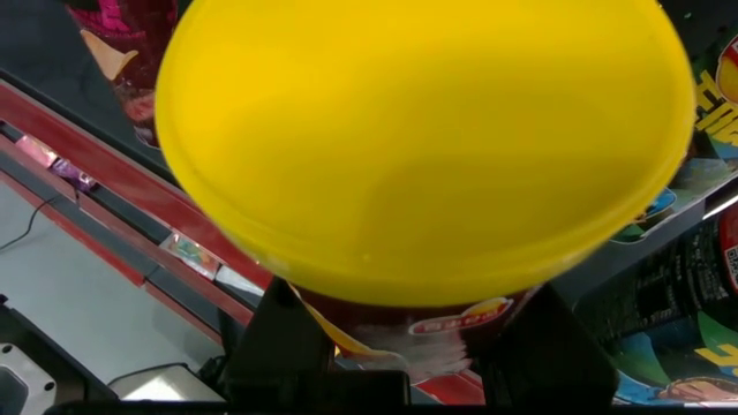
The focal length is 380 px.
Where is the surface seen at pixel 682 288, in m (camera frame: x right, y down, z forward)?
(0.127, 0.032, 0.150)

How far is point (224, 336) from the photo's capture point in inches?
39.67

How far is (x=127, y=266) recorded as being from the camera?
110.4 centimetres

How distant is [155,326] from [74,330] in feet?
0.761

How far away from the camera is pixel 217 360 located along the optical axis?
41.08 inches

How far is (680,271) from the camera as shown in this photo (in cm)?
15.2

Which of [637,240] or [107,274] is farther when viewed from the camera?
[107,274]

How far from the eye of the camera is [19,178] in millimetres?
1229

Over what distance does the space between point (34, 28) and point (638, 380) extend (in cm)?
58.6

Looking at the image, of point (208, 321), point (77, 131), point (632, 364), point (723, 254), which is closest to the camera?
point (723, 254)

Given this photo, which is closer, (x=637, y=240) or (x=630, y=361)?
(x=630, y=361)

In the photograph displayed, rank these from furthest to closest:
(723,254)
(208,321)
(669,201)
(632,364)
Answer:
(208,321), (669,201), (632,364), (723,254)

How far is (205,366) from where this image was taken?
103.7cm

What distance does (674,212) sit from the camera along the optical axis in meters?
0.258

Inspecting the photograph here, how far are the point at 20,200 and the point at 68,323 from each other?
49.9 cm

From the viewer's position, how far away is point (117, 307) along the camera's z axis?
110.6 cm

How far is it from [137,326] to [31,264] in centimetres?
42.6

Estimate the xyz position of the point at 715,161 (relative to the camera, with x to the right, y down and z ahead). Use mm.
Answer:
(205, -27, 220)

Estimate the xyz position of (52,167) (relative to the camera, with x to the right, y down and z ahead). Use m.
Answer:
(-0.661, -0.086, 0.795)

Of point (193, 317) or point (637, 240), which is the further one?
point (193, 317)

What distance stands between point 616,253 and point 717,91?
12.9 centimetres

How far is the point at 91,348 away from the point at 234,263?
1058mm

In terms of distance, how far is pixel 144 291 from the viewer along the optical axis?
1.120 m
